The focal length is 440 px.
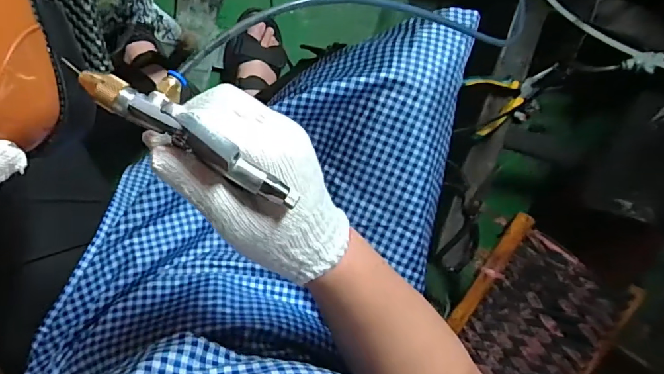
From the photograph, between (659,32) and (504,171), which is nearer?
(659,32)

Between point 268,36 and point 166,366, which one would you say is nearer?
point 166,366

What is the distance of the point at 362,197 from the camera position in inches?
19.13

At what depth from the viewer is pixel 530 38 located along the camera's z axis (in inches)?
30.89

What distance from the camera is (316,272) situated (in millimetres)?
277

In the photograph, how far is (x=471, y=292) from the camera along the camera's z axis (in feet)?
2.44

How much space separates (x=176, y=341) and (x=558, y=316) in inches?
27.33

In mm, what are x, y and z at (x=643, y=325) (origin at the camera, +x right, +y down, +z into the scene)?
(547, 243, 858)

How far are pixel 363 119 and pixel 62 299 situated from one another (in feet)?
1.20

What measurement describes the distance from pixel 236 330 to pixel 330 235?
0.594ft

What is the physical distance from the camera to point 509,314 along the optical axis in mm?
777

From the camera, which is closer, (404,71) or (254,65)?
(404,71)

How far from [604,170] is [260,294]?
2.450 ft

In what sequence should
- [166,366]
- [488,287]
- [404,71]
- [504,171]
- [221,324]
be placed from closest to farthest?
[166,366], [221,324], [404,71], [488,287], [504,171]

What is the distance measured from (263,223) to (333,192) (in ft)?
0.82

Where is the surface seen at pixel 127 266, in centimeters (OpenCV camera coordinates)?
(-21.8, 8.4, 45.3)

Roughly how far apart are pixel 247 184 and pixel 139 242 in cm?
29.8

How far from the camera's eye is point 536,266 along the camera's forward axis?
2.482 ft

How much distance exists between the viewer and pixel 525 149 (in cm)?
102.9

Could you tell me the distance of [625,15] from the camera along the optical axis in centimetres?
86.0

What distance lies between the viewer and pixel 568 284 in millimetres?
775

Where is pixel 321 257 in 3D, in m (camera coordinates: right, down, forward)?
(-0.008, 0.043, 0.274)

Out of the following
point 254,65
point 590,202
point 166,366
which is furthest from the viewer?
point 590,202
